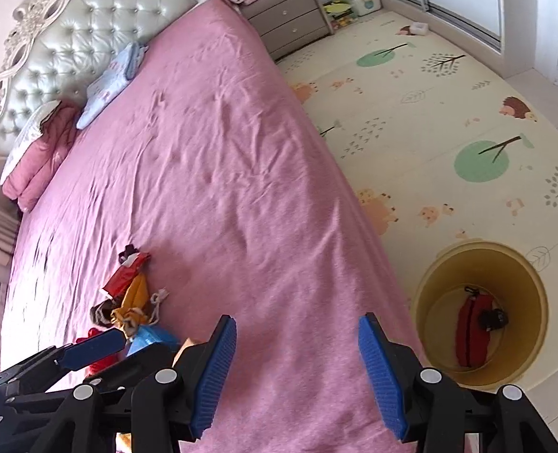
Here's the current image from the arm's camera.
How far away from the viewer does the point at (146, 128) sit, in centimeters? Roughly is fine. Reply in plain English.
The point at (146, 128) sits 74 centimeters from the camera.
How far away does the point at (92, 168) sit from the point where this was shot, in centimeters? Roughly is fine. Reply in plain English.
The estimated depth of the point at (92, 168) from the camera is 89 centimeters.
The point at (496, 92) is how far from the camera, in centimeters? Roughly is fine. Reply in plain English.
The point at (496, 92) sits 83 centimeters from the camera.
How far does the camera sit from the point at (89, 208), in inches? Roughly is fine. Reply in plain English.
The estimated depth of the point at (89, 208) from the camera is 29 inches.
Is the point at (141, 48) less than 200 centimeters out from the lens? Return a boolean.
true
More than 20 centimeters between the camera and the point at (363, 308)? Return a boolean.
true
